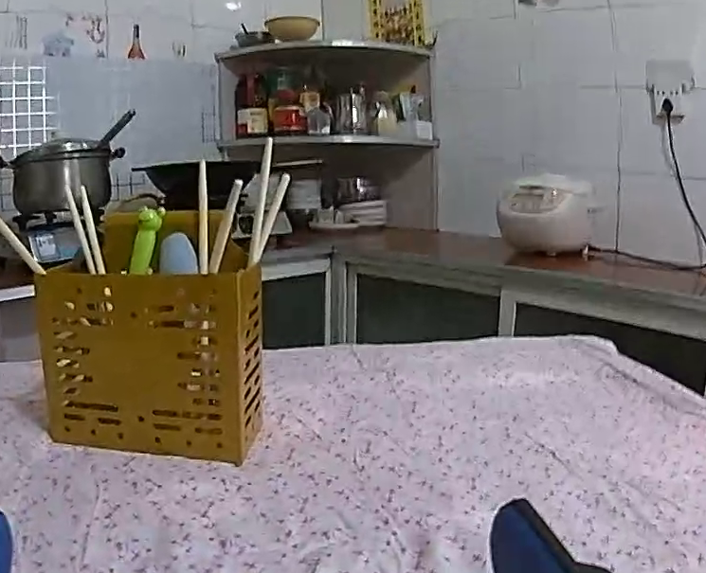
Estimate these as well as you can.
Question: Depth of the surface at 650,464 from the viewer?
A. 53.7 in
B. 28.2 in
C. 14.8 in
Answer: C

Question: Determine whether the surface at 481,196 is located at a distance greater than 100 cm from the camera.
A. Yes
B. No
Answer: A

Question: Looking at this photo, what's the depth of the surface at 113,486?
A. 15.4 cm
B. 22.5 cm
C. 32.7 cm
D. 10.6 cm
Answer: C

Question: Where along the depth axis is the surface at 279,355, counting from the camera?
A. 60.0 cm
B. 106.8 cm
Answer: A

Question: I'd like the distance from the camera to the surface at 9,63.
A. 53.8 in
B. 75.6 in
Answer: A

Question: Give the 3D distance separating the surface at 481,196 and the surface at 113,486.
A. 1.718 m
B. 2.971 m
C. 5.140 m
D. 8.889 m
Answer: A

